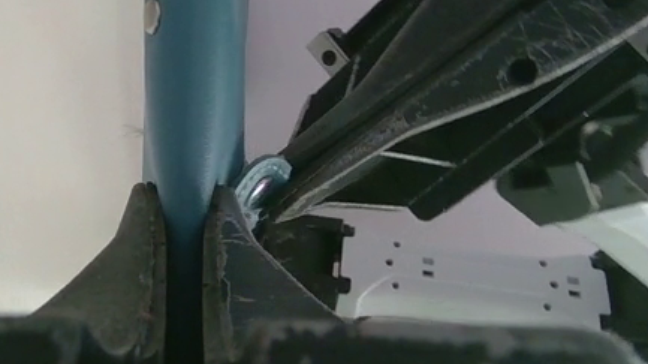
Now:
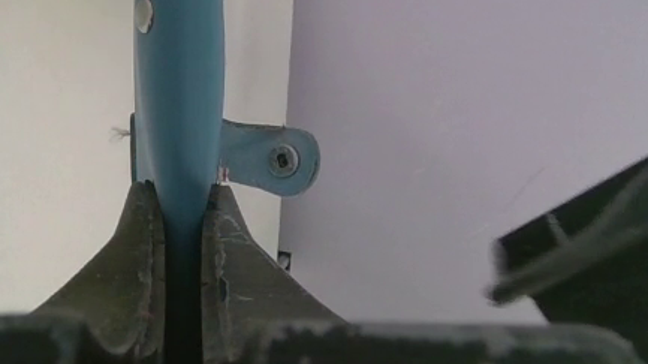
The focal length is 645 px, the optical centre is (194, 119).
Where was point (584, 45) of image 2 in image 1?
out of view
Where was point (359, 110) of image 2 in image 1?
out of view
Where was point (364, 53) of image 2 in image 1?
out of view
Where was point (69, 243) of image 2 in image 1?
out of view
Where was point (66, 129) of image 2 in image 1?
out of view
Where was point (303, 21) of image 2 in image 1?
out of view
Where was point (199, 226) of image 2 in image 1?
on the gripper
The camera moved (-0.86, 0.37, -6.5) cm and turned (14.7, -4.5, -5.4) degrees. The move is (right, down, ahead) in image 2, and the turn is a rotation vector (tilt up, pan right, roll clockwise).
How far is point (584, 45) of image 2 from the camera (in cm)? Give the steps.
In image 1: out of view, so can't triangulate
Depth ≈ 73.0 cm
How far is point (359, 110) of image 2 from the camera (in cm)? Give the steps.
In image 1: out of view, so can't triangulate
Depth ≈ 82.5 cm
